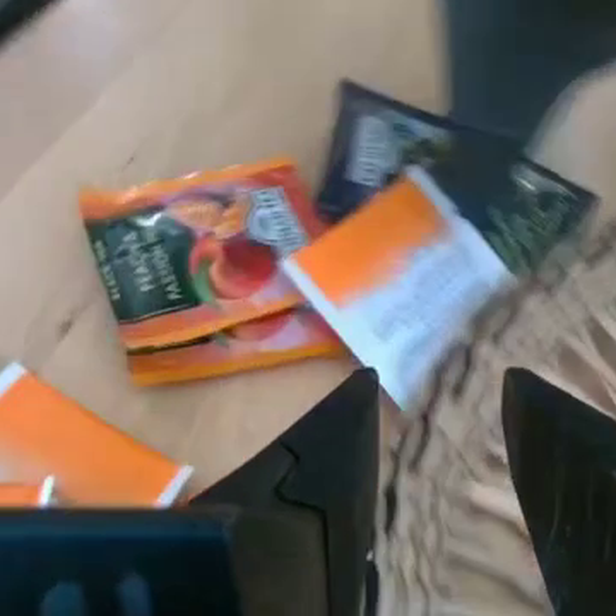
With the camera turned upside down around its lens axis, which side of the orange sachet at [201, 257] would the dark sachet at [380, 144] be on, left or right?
left

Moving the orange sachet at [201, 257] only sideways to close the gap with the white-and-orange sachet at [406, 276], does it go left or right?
right

